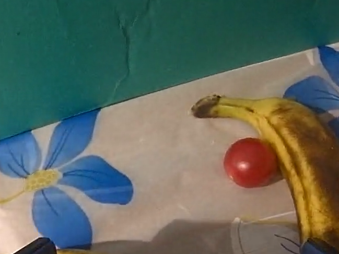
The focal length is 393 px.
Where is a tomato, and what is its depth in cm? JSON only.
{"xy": [249, 162], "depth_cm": 20.0}
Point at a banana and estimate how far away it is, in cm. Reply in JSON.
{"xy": [317, 167], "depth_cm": 18.2}
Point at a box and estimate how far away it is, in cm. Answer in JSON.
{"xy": [155, 21], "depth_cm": 20.5}
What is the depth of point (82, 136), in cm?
23.8
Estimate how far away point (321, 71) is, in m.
0.250
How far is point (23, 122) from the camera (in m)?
0.235
